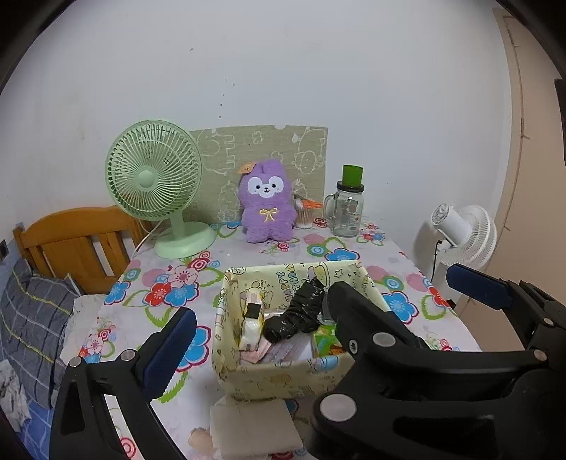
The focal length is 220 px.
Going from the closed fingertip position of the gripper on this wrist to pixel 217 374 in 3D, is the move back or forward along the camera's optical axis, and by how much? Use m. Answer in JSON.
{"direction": "forward", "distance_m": 0.030}

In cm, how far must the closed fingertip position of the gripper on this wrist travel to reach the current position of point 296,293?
16.2

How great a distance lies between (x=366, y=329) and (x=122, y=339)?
1.254ft

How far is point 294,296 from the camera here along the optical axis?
0.956ft

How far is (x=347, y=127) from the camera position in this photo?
55.3 centimetres

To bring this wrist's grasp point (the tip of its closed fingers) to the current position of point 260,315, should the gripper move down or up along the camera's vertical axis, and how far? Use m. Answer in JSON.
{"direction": "down", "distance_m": 0.049}

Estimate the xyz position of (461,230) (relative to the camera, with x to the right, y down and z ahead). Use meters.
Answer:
(0.617, -0.057, 0.578)

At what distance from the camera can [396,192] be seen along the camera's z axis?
0.681m

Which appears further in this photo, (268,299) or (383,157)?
(383,157)

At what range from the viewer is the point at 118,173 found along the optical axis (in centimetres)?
31.8

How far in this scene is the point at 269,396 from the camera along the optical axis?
204 mm

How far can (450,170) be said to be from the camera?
0.655 m

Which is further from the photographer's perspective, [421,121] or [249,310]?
[421,121]

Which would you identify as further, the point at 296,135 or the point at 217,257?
the point at 296,135

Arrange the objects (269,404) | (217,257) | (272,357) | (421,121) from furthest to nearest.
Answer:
1. (421,121)
2. (217,257)
3. (272,357)
4. (269,404)

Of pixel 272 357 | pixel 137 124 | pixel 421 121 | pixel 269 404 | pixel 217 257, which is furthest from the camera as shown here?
pixel 421 121

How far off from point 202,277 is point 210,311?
0.100 metres

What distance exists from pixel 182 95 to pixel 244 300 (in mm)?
553

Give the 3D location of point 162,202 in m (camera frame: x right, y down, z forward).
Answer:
(-0.243, -0.089, 0.377)

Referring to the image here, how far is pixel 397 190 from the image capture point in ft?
2.222

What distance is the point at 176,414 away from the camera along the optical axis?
0.610 feet

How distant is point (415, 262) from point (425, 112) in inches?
25.41

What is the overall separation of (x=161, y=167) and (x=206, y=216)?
30.2cm

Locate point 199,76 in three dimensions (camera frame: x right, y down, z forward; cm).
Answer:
(-23.0, -45.9, 41.6)

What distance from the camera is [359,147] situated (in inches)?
23.16

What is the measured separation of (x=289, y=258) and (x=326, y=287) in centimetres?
17.9

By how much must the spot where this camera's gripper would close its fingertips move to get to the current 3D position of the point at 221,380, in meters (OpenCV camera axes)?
(-0.059, 0.089, 0.038)
